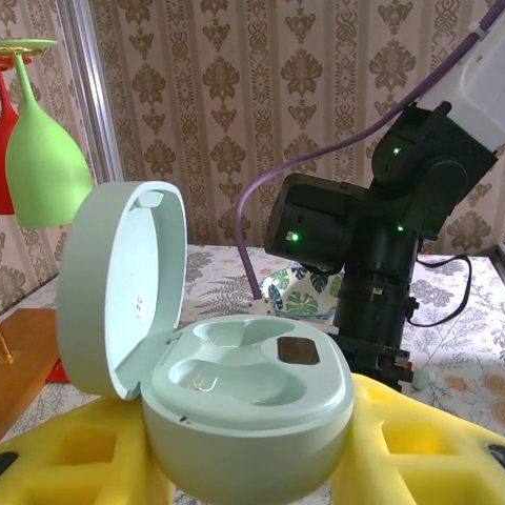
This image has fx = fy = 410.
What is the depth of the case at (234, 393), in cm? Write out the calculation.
Actual span ≈ 6.5 cm
Edges: (69, 233), (324, 481)
Apparent span = √((324 - 69)² + (481 - 233)²) = 356 px
Distance from the camera = focal length · actual span / apparent span = 410 · 6.5 / 356 = 7.5 cm
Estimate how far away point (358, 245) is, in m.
0.335
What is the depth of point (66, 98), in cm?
74.0
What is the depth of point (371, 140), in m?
0.683
